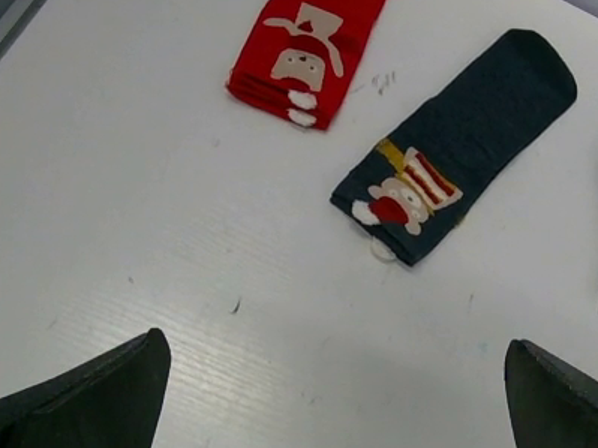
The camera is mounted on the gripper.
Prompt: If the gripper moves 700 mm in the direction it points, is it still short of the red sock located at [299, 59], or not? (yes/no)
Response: No

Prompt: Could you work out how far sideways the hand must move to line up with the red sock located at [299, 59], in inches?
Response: 1.7 in left

